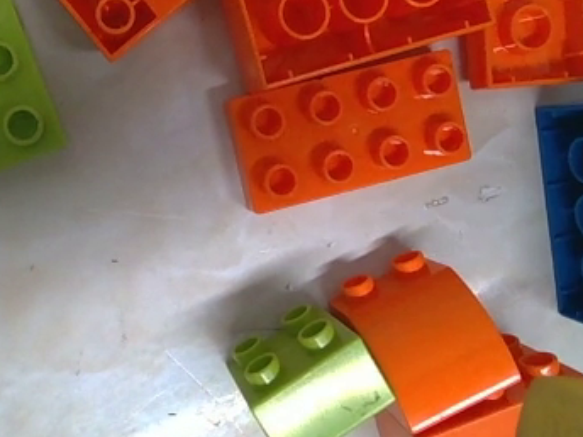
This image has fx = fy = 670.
From this vantage point, how far off is pixel (405, 368)? Answer: 17 centimeters
Compute the depth of the curved orange brick seen at (429, 334) in camera coordinates. Answer: 18 centimeters
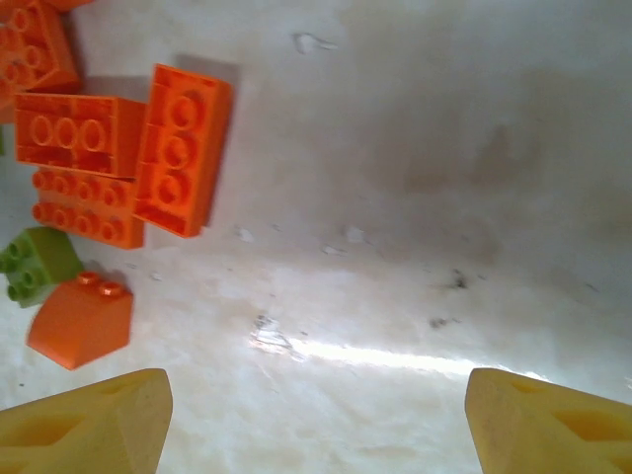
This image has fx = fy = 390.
From this vantage point, how far off is pixel (96, 408)? Answer: 7 centimeters
Compute the depth of the marbled table seen at (415, 197) in camera coordinates. Answer: 14 centimeters
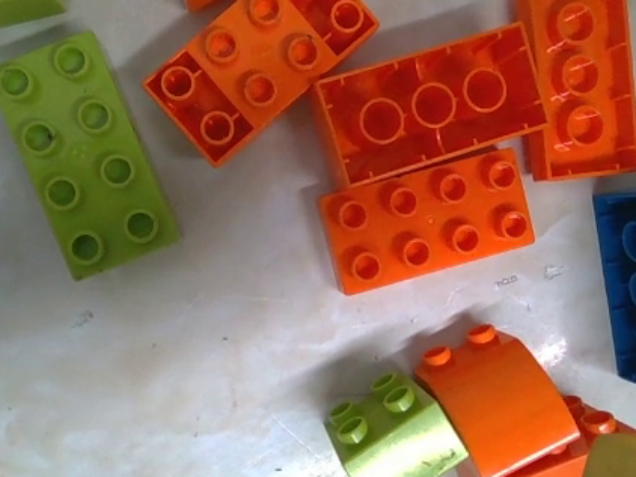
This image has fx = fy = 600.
From this vantage point, how far off is the orange bricks seen at (431, 118)? Answer: 18 centimeters
Compute the depth of pixel (50, 468) in camera coordinates. Answer: 18 centimeters
